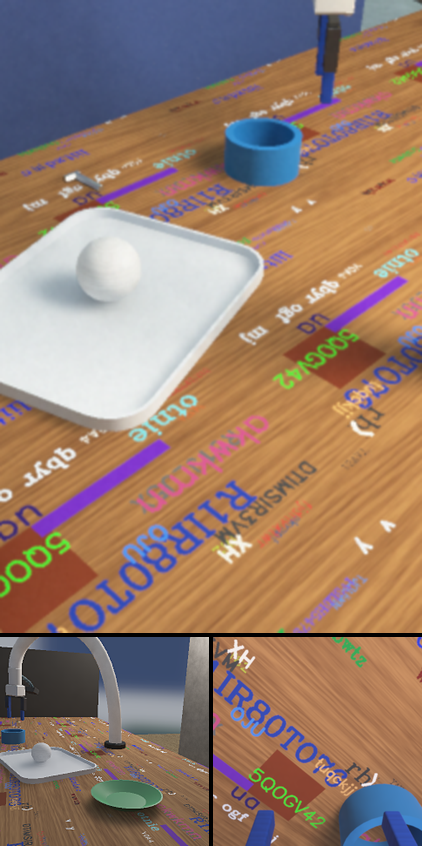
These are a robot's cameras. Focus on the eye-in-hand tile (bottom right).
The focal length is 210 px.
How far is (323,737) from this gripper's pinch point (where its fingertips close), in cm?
8.7

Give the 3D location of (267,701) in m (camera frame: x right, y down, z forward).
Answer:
(-0.048, -0.038, 0.197)

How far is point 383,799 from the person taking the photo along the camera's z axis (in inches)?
7.97

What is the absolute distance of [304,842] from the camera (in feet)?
0.863

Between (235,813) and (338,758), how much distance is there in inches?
5.64

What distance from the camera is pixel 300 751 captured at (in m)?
0.215

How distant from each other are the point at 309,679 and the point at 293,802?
0.139m

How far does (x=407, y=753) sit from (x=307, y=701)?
0.115 meters

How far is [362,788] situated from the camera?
0.228m

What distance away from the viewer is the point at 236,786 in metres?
0.235

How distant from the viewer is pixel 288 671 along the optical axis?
18.6 cm

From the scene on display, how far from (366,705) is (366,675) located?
2.7 centimetres

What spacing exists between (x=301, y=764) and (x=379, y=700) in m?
0.102

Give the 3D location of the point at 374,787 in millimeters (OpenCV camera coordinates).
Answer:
(61, 49, 222)

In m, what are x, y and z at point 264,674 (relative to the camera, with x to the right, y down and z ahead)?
(-0.048, -0.061, 0.187)

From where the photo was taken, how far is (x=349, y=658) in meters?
0.180

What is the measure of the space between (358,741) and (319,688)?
0.216 ft

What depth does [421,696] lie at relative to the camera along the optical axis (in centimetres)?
19.0

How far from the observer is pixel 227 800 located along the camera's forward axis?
0.242m
